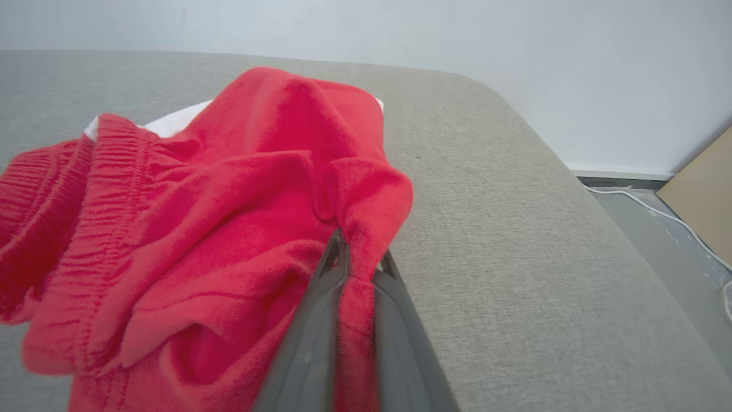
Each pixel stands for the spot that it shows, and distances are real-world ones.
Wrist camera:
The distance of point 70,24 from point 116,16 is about 7 centimetres.
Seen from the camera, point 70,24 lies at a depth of 40 centimetres.
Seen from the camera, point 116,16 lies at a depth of 40 centimetres.
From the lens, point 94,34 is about 41 centimetres away.
